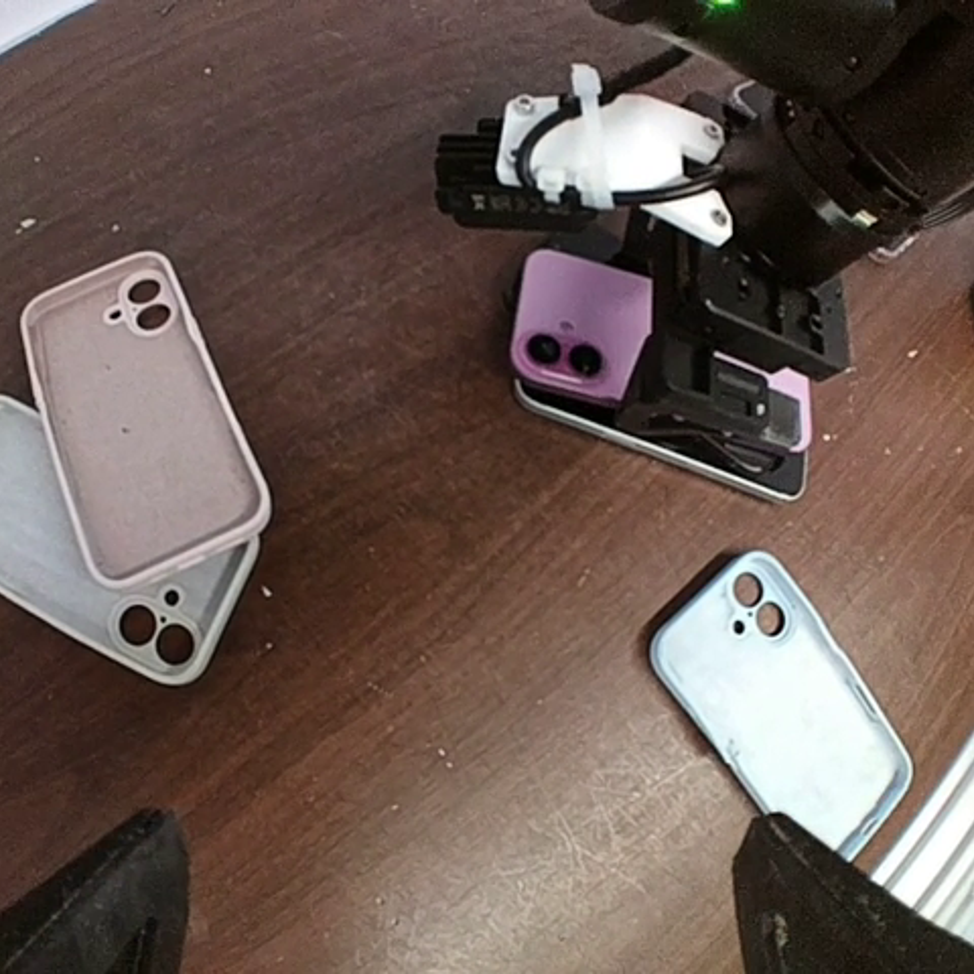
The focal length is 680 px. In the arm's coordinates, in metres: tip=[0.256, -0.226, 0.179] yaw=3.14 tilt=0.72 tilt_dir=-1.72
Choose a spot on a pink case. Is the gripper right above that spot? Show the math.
Pink case: pixel (161, 477)
Spot straight below the gripper: (409, 766)
Gap right in the image: about -0.101 m
Gap up in the image: about 0.107 m
Image right, in the arm's axes = (cos(yaw), sin(yaw)) = (cos(3.14), sin(3.14)) = (-1.000, 0.002)
Image up, in the arm's axes = (-sin(yaw), cos(yaw)) = (-0.002, -1.000)
Move = gap right * image right + gap up * image up = -0.101 * (-1.000, 0.002) + 0.107 * (-0.002, -1.000) = (0.101, -0.107) m
Target = tip + move = (0.256, -0.226) + (0.101, -0.107) = (0.357, -0.333) m
Length of the move = sqrt(0.101^2 + (-0.107)^2) = 0.147 m
Lined up (within 0.02 m)? 0.147 >= 0.02, so no
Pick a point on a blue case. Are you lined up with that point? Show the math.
Blue case: pixel (784, 705)
Spot straight below the gripper: (409, 766)
Gap right in the image: about 0.168 m
Gap up in the image: about 0.018 m
Image right, in the arm's axes = (cos(yaw), sin(yaw)) = (cos(3.14), sin(3.14)) = (-1.000, 0.002)
Image up, in the arm's axes = (-sin(yaw), cos(yaw)) = (-0.002, -1.000)
Move = gap right * image right + gap up * image up = 0.168 * (-1.000, 0.002) + 0.018 * (-0.002, -1.000) = (-0.168, -0.018) m
Target = tip + move = (0.256, -0.226) + (-0.168, -0.018) = (0.088, -0.244) m
Length of the move = sqrt((-0.168)^2 + (-0.018)^2) = 0.169 m
Lined up (within 0.02 m)? 0.169 >= 0.02, so no
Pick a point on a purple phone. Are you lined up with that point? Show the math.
Purple phone: pixel (581, 335)
Spot straight below the gripper: (409, 766)
Gap right in the image: about 0.067 m
Gap up in the image: about 0.174 m
Image right, in the arm's axes = (cos(yaw), sin(yaw)) = (cos(3.14), sin(3.14)) = (-1.000, 0.002)
Image up, in the arm's axes = (-sin(yaw), cos(yaw)) = (-0.002, -1.000)
Move = gap right * image right + gap up * image up = 0.067 * (-1.000, 0.002) + 0.174 * (-0.002, -1.000) = (-0.067, -0.174) m
Target = tip + move = (0.256, -0.226) + (-0.067, -0.174) = (0.189, -0.400) m
Length of the move = sqrt((-0.067)^2 + (-0.174)^2) = 0.186 m
Lined up (within 0.02 m)? 0.186 >= 0.02, so no
